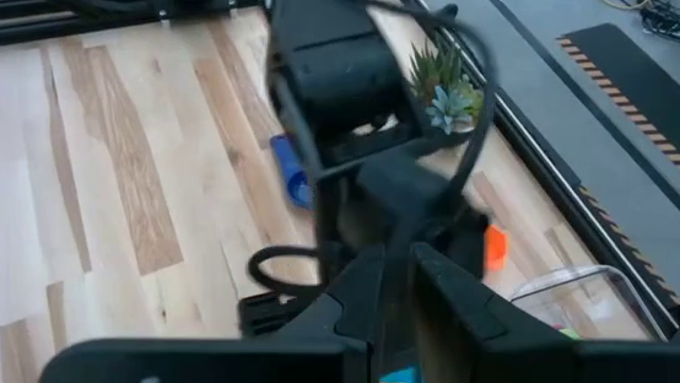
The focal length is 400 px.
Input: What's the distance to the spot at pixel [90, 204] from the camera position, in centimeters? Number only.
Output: 48.5
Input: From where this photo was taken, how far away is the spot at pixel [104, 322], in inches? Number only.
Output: 16.6
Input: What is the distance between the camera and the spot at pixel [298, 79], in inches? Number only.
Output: 8.6
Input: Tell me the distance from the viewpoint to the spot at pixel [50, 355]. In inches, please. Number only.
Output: 15.9
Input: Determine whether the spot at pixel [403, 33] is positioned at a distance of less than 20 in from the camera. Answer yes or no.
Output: no
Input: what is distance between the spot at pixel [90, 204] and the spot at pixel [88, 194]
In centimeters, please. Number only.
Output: 1.4
